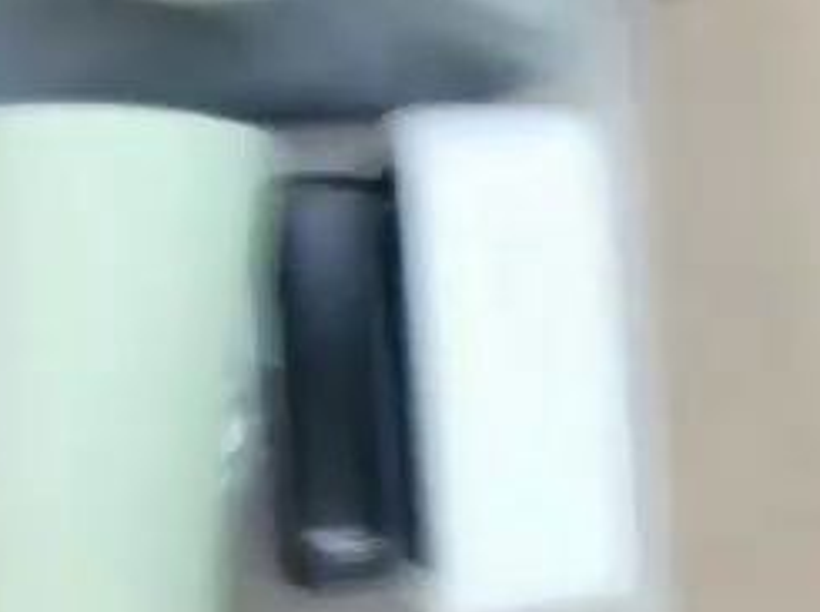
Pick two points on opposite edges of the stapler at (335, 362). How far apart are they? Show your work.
Physical size ≈ 11.1 cm
Opposite edges: (323, 176), (350, 586)
Size in pixels = √((350 − 323)² + (586 − 176)²) = 411 px
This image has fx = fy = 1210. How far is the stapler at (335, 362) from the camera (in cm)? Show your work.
Depth = focal length × physical size / size in pixels = 1210 × 11.1 / 411 = 32.7 cm
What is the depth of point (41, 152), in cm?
27.2
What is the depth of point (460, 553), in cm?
30.3
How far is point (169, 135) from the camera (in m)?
0.28
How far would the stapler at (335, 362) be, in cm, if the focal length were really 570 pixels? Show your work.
Depth = focal length × physical size / size in pixels = 570 × 11.1 / 411 = 15.4 cm
